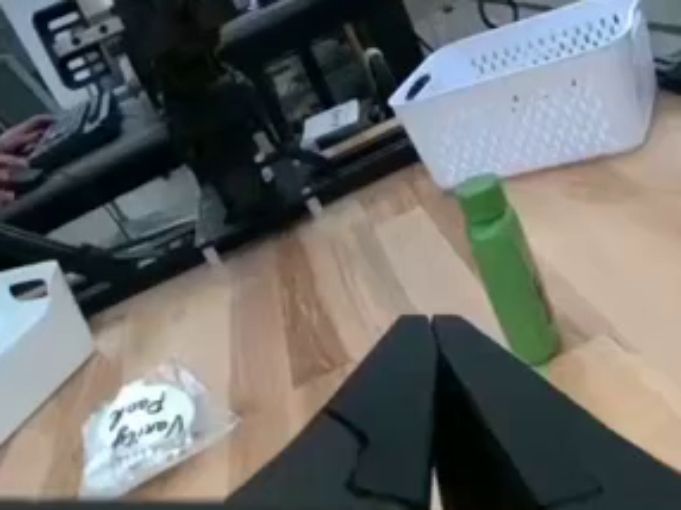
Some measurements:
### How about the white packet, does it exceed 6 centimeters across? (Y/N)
Y

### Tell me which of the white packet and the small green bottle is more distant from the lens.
white packet

